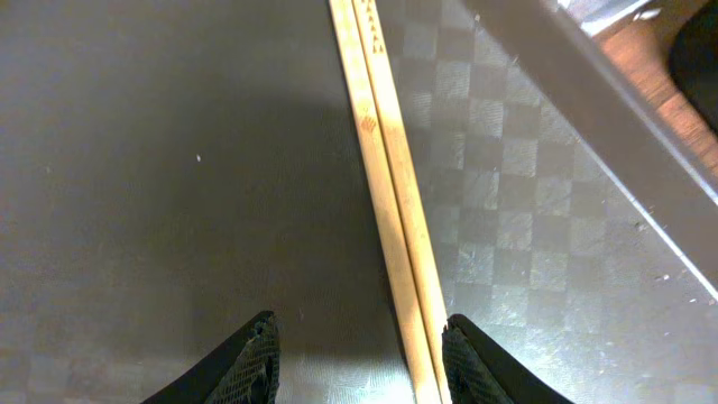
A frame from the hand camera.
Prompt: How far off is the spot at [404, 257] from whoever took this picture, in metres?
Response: 0.121 metres

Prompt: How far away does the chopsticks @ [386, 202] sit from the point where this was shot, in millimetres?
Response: 122 millimetres

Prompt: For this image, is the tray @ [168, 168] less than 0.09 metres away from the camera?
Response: no

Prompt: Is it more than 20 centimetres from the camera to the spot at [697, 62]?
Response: no

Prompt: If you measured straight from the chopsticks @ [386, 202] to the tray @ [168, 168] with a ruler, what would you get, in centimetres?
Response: 7.6 centimetres

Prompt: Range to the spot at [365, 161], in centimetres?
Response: 12.4 centimetres

